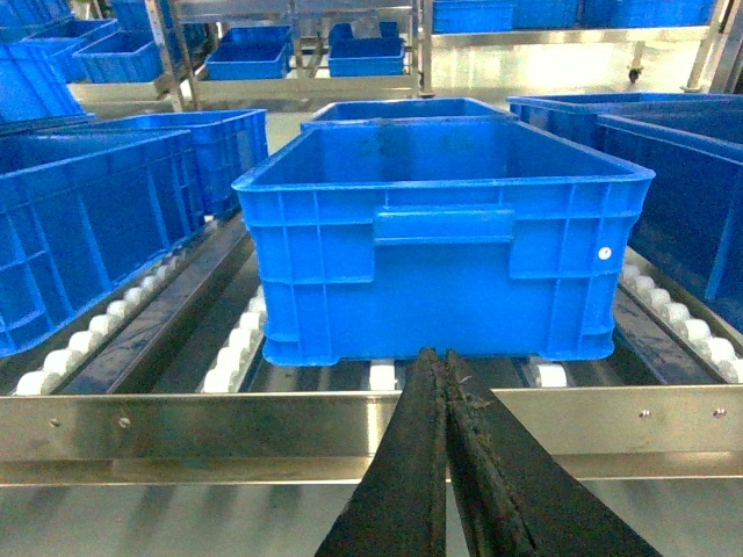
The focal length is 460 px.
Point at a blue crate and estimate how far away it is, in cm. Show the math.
Location: (406, 237)
Opposite edges: (257, 245), (627, 236)
Size in pixels = √((627 − 257)² + (245 − 236)²) = 370 px
Real size ≈ 29.1 cm
Distance = focal length × real size ÷ size in pixels = 460 × 29.1 ÷ 370 = 36.2 cm
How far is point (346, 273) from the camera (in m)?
0.372
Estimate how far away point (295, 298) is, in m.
0.383
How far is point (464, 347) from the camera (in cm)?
40.8
